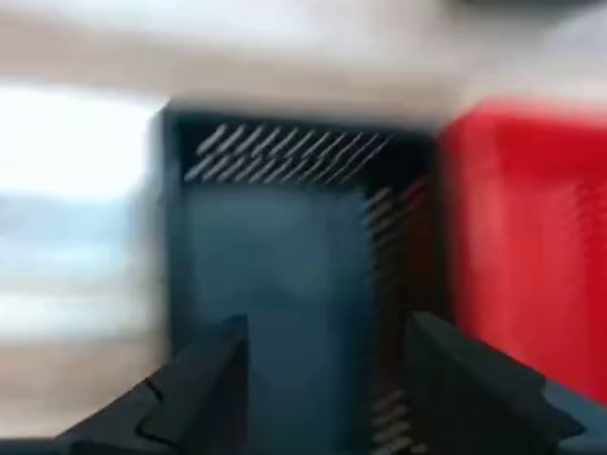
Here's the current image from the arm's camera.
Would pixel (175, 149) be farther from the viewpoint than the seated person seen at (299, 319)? No seated person in view, so I can't say.
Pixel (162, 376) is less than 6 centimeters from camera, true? no
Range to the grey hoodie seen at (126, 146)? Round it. The camera can't see the grey hoodie from here.
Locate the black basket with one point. (291, 258)
